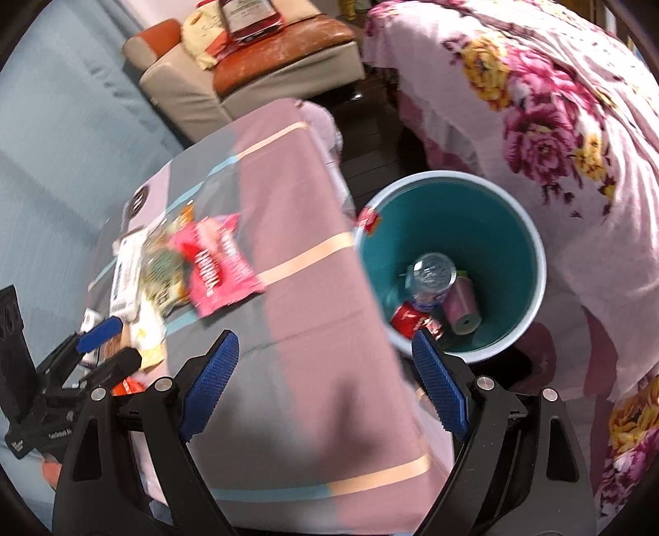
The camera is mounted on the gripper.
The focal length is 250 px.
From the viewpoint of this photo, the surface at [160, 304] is 254 mm away.
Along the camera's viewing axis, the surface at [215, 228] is 236 mm out.
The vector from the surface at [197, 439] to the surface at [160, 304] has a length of 162 mm.
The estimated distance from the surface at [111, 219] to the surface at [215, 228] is 479 mm.
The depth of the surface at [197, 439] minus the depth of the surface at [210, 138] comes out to -195 mm.
